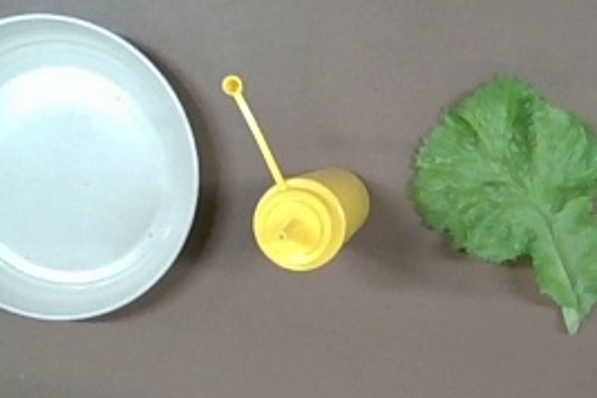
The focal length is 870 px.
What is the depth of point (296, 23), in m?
0.563
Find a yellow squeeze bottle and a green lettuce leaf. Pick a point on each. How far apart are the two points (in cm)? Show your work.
Yellow squeeze bottle: pixel (307, 215), depth ≈ 43.2 cm
Green lettuce leaf: pixel (513, 171), depth ≈ 56.0 cm
Gap in the image plane ≈ 12.4 cm
Depth gap = 56.0 - 43.2 = 12.8 cm
Distance = √(gap in the image plane² + depth gap²) = √(12.4² + 12.8²) = 17.8 cm
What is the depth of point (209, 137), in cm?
57.8
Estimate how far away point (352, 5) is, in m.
0.559
